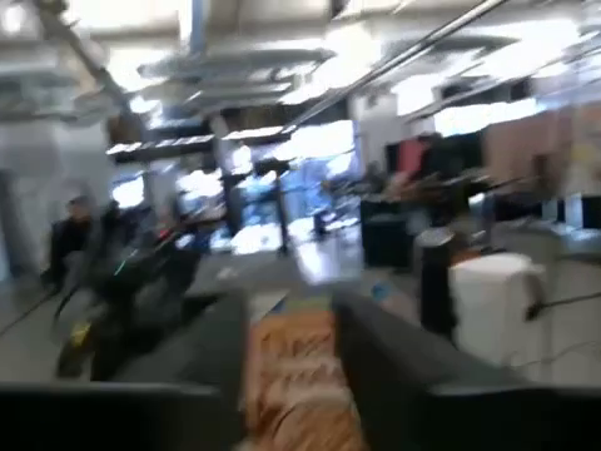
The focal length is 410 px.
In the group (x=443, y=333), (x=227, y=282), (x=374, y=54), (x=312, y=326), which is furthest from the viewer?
(x=374, y=54)

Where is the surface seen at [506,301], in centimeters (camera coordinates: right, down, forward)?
(128.9, 47.9, 270.5)

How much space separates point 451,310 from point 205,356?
180.8 centimetres

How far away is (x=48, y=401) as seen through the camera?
0.033m

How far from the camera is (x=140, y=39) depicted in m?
4.173

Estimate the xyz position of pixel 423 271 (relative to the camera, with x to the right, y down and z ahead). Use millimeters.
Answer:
(497, 187, 1721)

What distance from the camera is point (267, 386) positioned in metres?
0.568

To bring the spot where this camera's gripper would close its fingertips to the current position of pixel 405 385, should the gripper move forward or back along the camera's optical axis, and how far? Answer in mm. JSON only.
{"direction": "back", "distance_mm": 37}

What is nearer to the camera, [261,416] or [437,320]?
[261,416]

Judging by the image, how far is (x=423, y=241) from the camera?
5.764ft

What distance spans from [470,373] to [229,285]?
1.240 meters

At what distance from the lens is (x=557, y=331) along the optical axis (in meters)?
3.019

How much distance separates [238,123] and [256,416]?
4.978 m

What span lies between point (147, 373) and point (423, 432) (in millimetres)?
45

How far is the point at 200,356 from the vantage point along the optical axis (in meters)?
0.065

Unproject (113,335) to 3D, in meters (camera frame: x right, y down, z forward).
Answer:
(-0.243, 0.142, 0.503)

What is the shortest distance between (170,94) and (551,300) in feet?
14.921

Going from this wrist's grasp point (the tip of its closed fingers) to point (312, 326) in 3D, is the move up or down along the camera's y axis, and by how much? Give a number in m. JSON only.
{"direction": "down", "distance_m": 0.118}

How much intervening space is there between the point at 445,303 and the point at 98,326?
1478mm

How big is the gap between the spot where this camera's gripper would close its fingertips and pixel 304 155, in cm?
524.0

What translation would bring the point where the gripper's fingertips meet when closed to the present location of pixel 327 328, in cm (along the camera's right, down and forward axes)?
(3.6, 12.1, 45.1)

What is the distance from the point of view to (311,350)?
56.3 cm

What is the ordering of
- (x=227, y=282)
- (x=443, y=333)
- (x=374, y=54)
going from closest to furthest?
(x=227, y=282)
(x=443, y=333)
(x=374, y=54)

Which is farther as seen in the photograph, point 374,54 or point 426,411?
point 374,54

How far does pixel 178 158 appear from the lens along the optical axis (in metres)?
5.010

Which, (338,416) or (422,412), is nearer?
(422,412)

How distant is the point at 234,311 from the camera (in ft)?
0.287
